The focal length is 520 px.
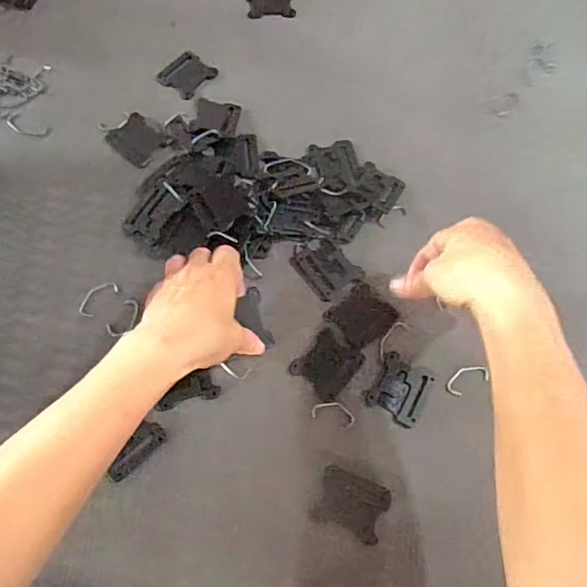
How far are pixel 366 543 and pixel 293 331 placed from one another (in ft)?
0.560

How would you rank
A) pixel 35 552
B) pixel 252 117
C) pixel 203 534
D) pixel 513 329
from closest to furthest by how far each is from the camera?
pixel 35 552 < pixel 513 329 < pixel 203 534 < pixel 252 117

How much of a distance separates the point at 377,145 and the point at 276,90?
119 mm

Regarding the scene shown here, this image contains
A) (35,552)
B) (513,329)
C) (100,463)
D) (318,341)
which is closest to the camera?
(35,552)

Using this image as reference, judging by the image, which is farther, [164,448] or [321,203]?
[321,203]

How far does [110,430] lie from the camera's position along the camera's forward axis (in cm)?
28.1

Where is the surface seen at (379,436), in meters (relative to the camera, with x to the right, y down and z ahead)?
(0.065, 0.111, 0.403)

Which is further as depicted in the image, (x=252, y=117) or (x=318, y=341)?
(x=252, y=117)

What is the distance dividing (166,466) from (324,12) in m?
0.516

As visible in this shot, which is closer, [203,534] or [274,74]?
[203,534]

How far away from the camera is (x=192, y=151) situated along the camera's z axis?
49.5 centimetres

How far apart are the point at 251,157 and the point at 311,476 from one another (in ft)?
0.976

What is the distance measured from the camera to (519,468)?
0.287 meters

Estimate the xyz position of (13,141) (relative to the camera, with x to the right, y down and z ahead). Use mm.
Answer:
(-263, -141, 483)

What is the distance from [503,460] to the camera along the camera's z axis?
0.300m

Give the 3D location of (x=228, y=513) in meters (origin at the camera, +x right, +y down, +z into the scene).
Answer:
(-0.046, 0.159, 0.357)

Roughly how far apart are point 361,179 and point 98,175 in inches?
9.52

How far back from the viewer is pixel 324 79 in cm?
56.7

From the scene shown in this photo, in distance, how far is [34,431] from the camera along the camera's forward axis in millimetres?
263

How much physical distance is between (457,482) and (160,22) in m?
0.533

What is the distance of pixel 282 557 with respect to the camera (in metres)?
0.351

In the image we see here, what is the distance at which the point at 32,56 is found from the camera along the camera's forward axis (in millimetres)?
541

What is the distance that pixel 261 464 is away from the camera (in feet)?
1.234
